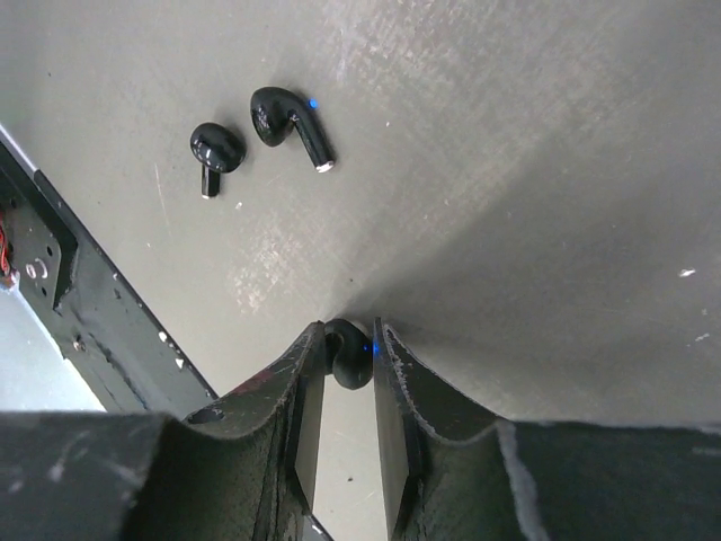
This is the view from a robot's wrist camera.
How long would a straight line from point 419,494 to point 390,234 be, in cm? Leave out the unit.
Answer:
8.6
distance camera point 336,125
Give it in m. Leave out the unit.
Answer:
0.135
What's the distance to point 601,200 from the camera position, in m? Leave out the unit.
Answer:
0.103
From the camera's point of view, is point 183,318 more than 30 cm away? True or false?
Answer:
False.
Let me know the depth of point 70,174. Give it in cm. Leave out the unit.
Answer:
23.6
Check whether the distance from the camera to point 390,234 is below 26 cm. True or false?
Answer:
True.
